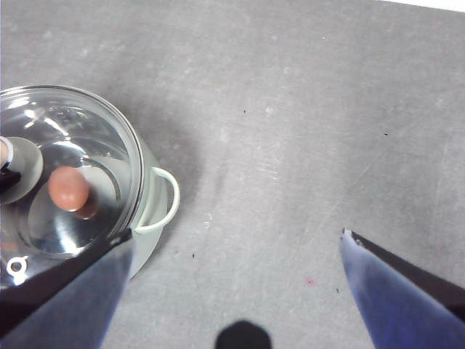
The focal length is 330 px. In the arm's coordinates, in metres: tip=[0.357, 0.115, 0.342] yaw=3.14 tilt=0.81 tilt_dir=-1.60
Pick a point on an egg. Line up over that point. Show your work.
Egg: pixel (68, 187)
Where the gripper would land: (227, 298)
Offset right in the picture ≈ -0.188 m
Offset up in the picture ≈ 0.113 m
Picture right, in the arm's axes = (cos(yaw), sin(yaw)) = (cos(3.14), sin(3.14)) = (-1.000, 0.002)
Picture up, in the arm's axes = (-sin(yaw), cos(yaw)) = (-0.002, -1.000)
Move = offset right × picture right + offset up × picture up = -0.188 × (-1.000, 0.002) + 0.113 × (-0.002, -1.000) = (0.188, -0.113) m
Goal = tip + move = (0.357, 0.115) + (0.188, -0.113) = (0.545, 0.002) m
Distance to move = √(0.188² + (-0.113)²) = 0.219 m
Lined up before the move (within 0.02 m)? 0.219 ≥ 0.02, so no
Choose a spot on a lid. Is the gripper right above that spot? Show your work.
Lid: pixel (75, 161)
Where the gripper would land: (227, 298)
Offset right in the picture ≈ -0.208 m
Offset up in the picture ≈ 0.166 m
Picture right, in the arm's axes = (cos(yaw), sin(yaw)) = (cos(3.14), sin(3.14)) = (-1.000, 0.002)
Picture up, in the arm's axes = (-sin(yaw), cos(yaw)) = (-0.002, -1.000)
Move = offset right × picture right + offset up × picture up = -0.208 × (-1.000, 0.002) + 0.166 × (-0.002, -1.000) = (0.208, -0.166) m
Goal = tip + move = (0.357, 0.115) + (0.208, -0.166) = (0.565, -0.051) m
Distance to move = √(0.208² + (-0.166)²) = 0.266 m
Lined up (within 0.02 m)? 0.266 ≥ 0.02, so no
